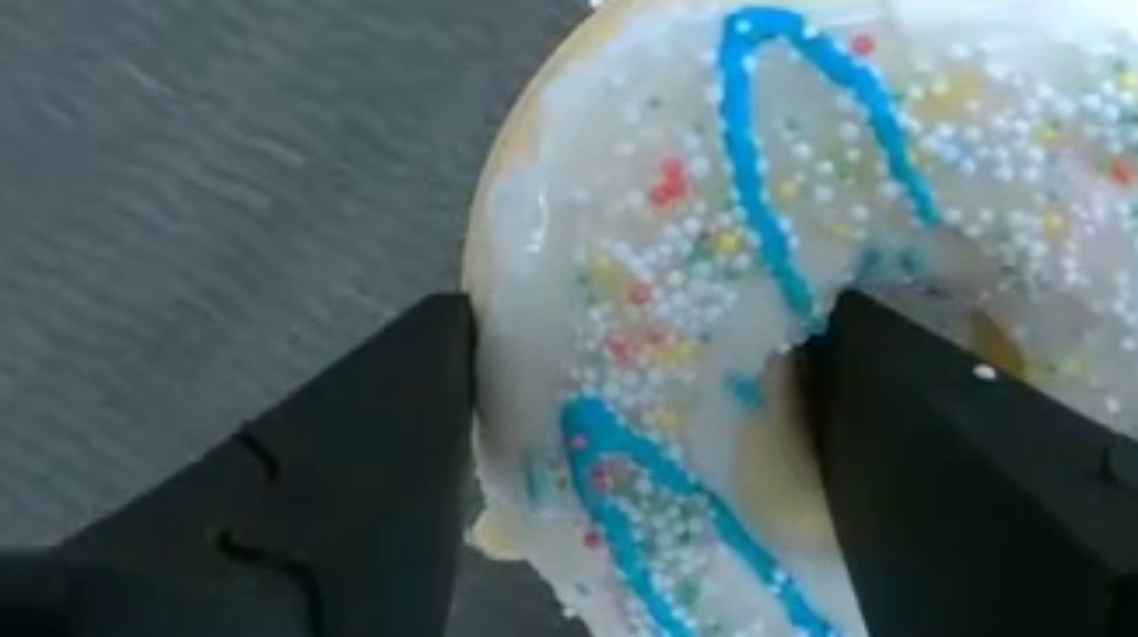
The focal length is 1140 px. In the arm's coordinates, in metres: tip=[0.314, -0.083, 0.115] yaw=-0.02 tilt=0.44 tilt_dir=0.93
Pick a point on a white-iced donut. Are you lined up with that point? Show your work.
White-iced donut: pixel (957, 299)
Spot straight below the gripper: (652, 350)
Error right in the picture: about 0.019 m
Error up in the picture: about 0.007 m
Picture right, in the arm's axes = (cos(yaw), sin(yaw)) = (cos(-0.02), sin(-0.02)) = (1.000, -0.020)
Picture up, in the arm's axes = (-sin(yaw), cos(yaw)) = (0.020, 1.000)
Move = error right * picture right + error up * picture up = 0.019 * (1.000, -0.020) + 0.007 * (0.020, 1.000) = (0.019, 0.007) m
New position = tip + move = (0.314, -0.083) + (0.019, 0.007) = (0.333, -0.076) m
Distance to move = sqrt(0.019^2 + 0.007^2) = 0.02025 m
Lined up (within 0.02 m)? 0.02025 >= 0.02, so no
